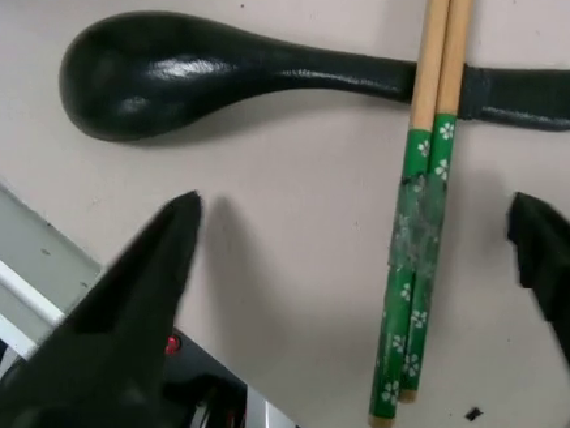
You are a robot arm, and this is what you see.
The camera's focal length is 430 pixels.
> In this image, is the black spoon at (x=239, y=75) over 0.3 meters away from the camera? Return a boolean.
False
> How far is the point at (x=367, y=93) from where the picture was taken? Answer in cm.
The z-distance from the camera to the point at (x=367, y=93) is 12.3 centimeters.
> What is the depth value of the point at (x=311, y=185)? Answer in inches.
Seen from the camera, the point at (x=311, y=185) lies at a depth of 5.5 inches.
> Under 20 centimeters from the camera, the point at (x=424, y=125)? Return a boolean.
True
